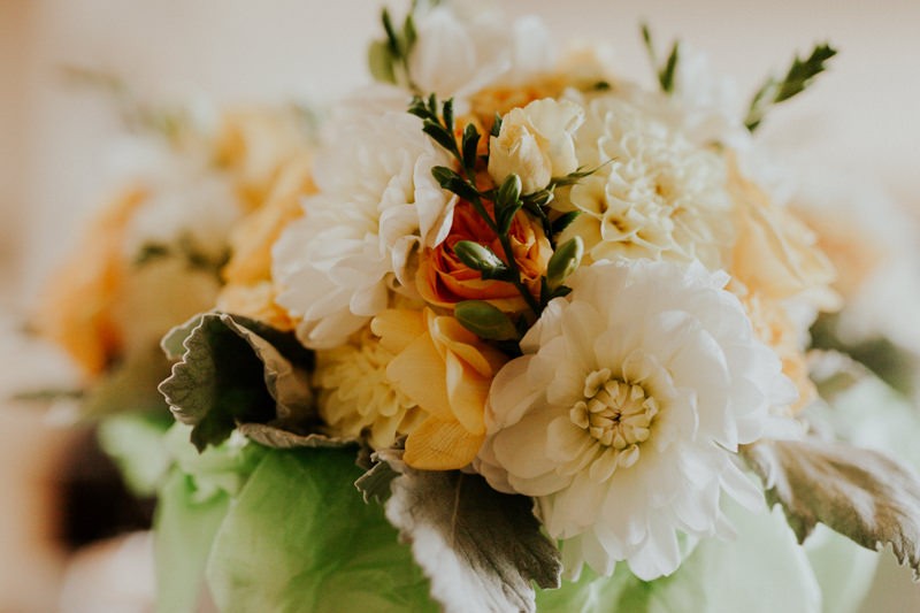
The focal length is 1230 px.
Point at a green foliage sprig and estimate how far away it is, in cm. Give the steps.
Position in the image: (496, 221)
Opposite edges: (434, 94), (537, 315)
Span in pixels = sqrt((537 - 434)^2 + (315 - 94)^2) = 244 px
True span: about 6.1 cm
Depth = focal length * true span / span in pixels = 1230 * 6.1 / 244 = 30.8 cm
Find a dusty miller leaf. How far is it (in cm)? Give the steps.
Position in the image: (474, 541)
Opposite edges: (393, 481), (557, 587)
Span in pixels = sqrt((557 - 393)^2 + (587 - 481)^2) = 195 px
True span: about 4.8 cm
Depth = focal length * true span / span in pixels = 1230 * 4.8 / 195 = 30.3 cm
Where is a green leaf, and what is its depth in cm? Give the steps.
Position in the image: (236, 378)
Opposite edges: (167, 352), (311, 396)
Span in pixels = sqrt((311 - 167)^2 + (396 - 352)^2) = 151 px
True span: about 4.1 cm
Depth = focal length * true span / span in pixels = 1230 * 4.1 / 151 = 33.4 cm
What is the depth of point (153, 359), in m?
0.468
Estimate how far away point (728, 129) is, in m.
0.361
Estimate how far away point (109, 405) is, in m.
0.459
